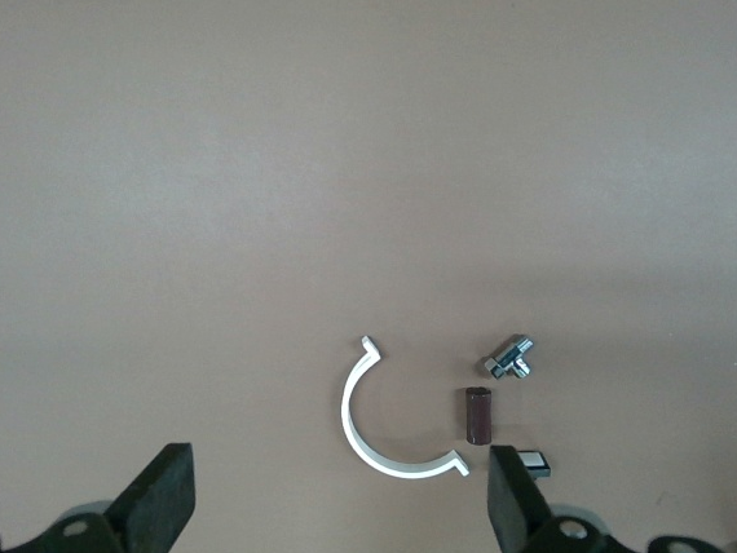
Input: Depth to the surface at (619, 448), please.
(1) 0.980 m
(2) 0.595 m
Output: 2
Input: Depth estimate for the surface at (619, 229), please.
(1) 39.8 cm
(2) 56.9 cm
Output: 2
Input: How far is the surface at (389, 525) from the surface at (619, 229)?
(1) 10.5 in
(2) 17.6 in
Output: 2
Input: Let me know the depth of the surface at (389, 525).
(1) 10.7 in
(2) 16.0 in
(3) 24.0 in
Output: 3
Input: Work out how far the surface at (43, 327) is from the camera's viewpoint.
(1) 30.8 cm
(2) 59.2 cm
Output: 2
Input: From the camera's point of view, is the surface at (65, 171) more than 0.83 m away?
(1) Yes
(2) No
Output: 2
